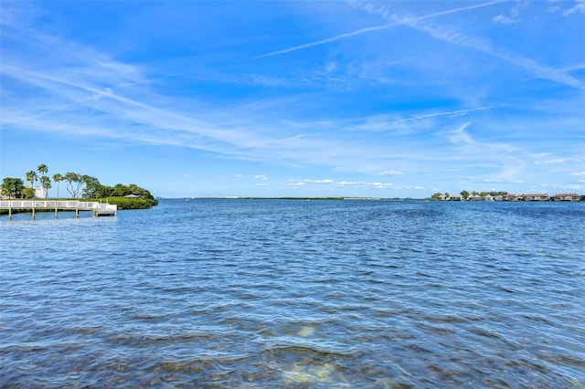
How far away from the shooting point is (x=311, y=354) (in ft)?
29.1

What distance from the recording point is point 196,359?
8.62 m

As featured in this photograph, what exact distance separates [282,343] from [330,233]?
3191 cm

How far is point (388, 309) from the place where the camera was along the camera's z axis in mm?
12500

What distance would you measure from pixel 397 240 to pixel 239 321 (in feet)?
83.5

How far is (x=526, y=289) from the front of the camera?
1534cm

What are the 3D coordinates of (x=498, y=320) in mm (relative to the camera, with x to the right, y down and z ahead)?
(7039, 4292, 11477)

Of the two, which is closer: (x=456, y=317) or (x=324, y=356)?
(x=324, y=356)

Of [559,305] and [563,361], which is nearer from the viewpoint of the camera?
[563,361]

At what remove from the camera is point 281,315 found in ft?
38.8

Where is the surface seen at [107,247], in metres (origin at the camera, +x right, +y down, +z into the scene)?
(-15.99, 4.62, 29.03)

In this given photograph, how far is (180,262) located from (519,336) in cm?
1870

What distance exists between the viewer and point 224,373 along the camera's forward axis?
7.91 metres

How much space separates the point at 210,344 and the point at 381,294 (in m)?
7.85

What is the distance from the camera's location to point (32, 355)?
883 cm

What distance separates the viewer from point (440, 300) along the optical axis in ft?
44.1

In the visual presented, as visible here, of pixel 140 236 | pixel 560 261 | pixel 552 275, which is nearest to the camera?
pixel 552 275

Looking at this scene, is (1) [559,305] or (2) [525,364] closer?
(2) [525,364]

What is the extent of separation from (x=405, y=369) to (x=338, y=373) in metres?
1.63

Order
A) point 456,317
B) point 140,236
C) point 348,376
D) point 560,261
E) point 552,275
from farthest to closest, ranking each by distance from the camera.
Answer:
point 140,236 → point 560,261 → point 552,275 → point 456,317 → point 348,376

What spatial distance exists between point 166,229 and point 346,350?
41.7m

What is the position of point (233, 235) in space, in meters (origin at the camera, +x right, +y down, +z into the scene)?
(-6.90, 4.76, 39.34)

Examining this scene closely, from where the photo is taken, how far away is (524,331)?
10.5m
